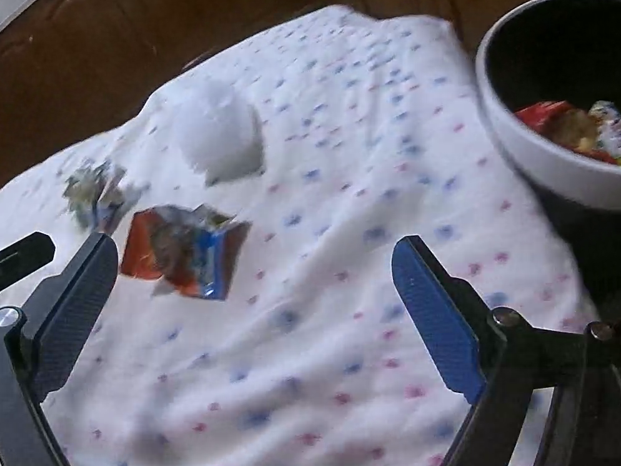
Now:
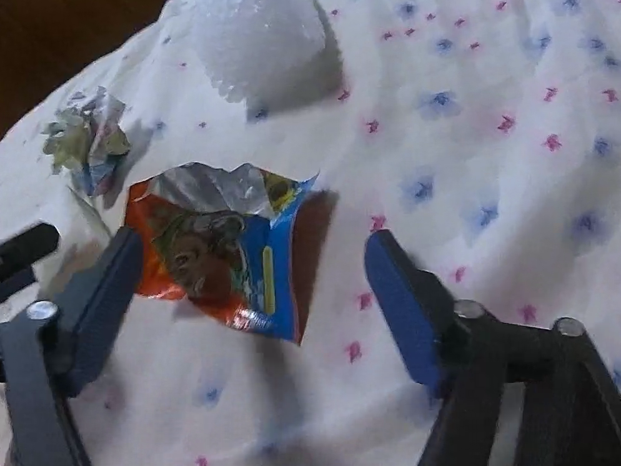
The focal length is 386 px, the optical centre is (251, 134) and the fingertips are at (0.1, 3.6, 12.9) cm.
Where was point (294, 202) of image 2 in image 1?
[225, 226]
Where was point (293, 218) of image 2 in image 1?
[224, 234]
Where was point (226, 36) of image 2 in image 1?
[195, 133]
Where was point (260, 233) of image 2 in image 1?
[206, 239]
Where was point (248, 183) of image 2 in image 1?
[202, 217]
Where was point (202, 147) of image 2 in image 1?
[176, 199]
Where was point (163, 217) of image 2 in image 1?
[156, 223]
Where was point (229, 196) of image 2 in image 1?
[191, 219]
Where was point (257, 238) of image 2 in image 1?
[205, 242]
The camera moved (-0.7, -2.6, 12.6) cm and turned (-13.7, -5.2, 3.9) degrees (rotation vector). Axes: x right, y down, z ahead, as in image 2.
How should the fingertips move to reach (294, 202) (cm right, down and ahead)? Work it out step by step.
Match in image 1: (225, 226)
Lens distortion: small
Without the rotation = (225, 226) rotated by (13.7, 5.2, -3.9) degrees = (263, 132)
Parallax in y = 132 - 202 = -70 px
Pixels from centre = 132 - 134 = -2 px
Depth = (focal length × move down - pixels from centre × move ahead) / parallax = (386 × (-2.6) - (-2) × 12.6) / (-70) = (-1003.6 - (-25.2)) / (-70) = -978.4 / (-70) = 14.0 cm
Right of the camera = (x - centre x) × depth / focal length = (294 - 251) × 14.0 / 386 = 1.6 cm
Down from the camera = (y - centre y) × depth / focal length = (202 - 134) × 14.0 / 386 = 2.5 cm
From the fingertips = (right, down, depth) - fingertips = (1.6, 2.5, 14.0) - (0.1, 3.6, 12.9) = (1.5, -1.1, 1.1) cm
Would the fingertips close on that exact spot? maybe
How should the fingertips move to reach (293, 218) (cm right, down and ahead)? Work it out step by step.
Match in image 1: (224, 234)
Lens distortion: small
Without the rotation = (224, 234) rotated by (13.7, 5.2, -3.9) degrees = (263, 140)
Parallax in y = 140 - 218 = -78 px
Pixels from centre = 140 - 134 = 6 px
Depth = (focal length × move down - pixels from centre × move ahead) / parallax = (386 × (-2.6) - 6 × 12.6) / (-78) = (-1003.6 - 75.6) / (-78) = -1079.2 / (-78) = 13.8 cm
Right of the camera = (x - centre x) × depth / focal length = (293 - 251) × 13.8 / 386 = 1.5 cm
Down from the camera = (y - centre y) × depth / focal length = (218 - 134) × 13.8 / 386 = 3.0 cm
From the fingertips = (right, down, depth) - fingertips = (1.5, 3.0, 13.8) - (0.1, 3.6, 12.9) = (1.4, -0.6, 0.9) cm
Would the fingertips close on that exact spot? maybe
